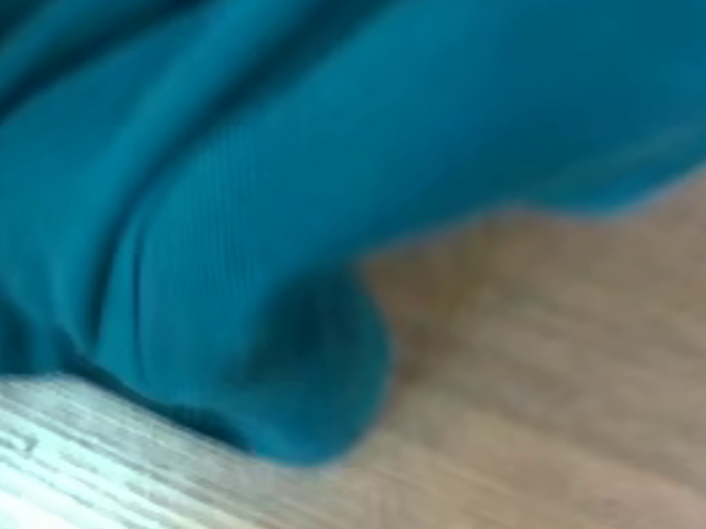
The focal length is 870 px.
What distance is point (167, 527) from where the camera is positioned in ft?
0.691

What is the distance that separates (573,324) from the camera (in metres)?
0.186

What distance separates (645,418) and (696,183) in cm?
4.6

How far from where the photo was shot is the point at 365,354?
7.32 inches

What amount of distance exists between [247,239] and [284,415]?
0.186ft

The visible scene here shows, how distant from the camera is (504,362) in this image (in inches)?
7.44

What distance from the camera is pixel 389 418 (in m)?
0.195

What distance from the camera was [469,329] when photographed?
7.48 inches

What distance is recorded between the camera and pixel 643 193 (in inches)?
7.09

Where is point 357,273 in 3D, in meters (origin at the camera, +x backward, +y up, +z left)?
(-0.194, -0.002, 0.000)

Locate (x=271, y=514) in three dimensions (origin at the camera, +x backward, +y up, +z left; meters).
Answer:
(-0.204, -0.059, 0.020)

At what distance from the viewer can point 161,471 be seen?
0.210m

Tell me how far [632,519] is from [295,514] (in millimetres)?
70

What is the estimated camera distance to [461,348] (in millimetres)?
191

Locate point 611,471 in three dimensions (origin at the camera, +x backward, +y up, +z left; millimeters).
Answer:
(-186, -41, -49)
